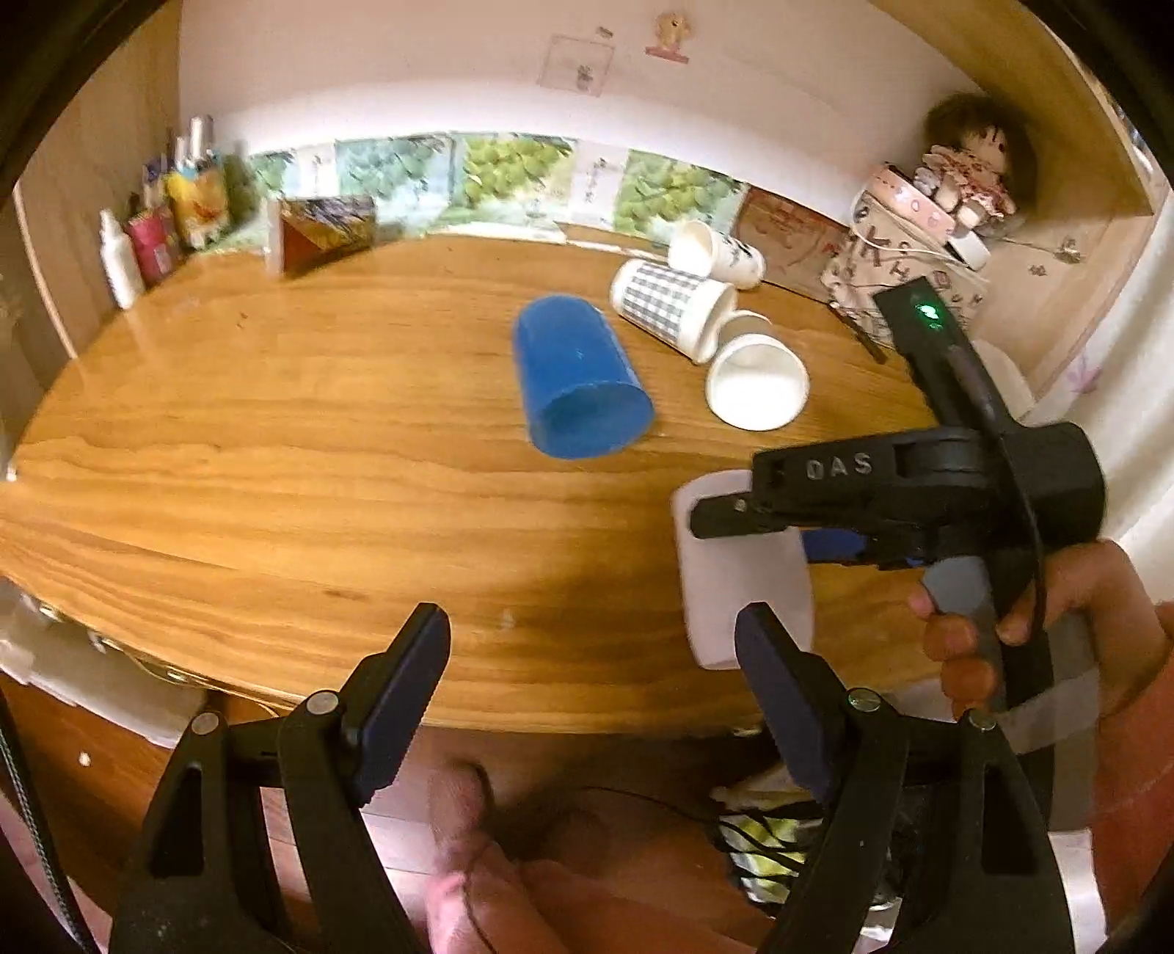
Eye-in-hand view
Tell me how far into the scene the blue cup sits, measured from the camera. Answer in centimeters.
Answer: About 24.1 cm
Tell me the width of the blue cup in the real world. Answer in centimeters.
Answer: About 6.2 cm
